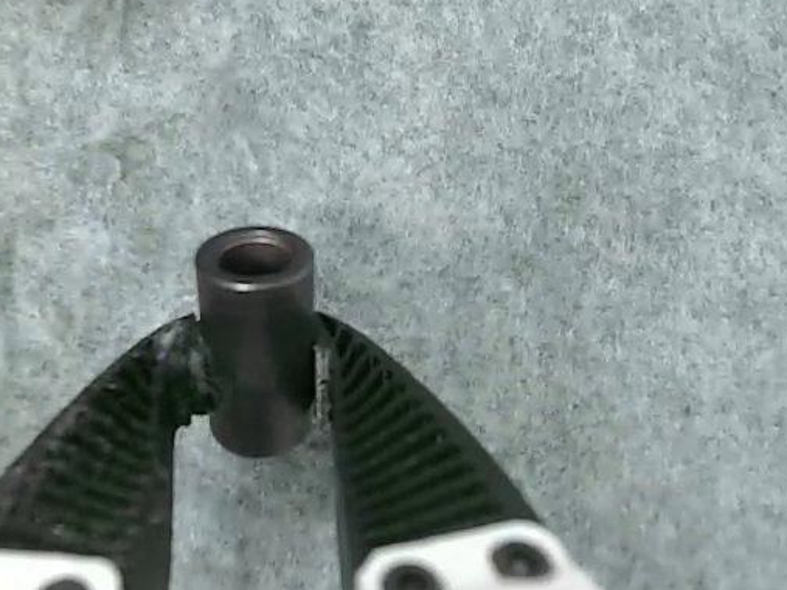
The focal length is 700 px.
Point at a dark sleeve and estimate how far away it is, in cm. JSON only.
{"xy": [256, 329], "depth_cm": 11.4}
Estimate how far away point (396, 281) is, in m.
0.17
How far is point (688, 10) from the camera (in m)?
0.21
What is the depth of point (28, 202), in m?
0.15
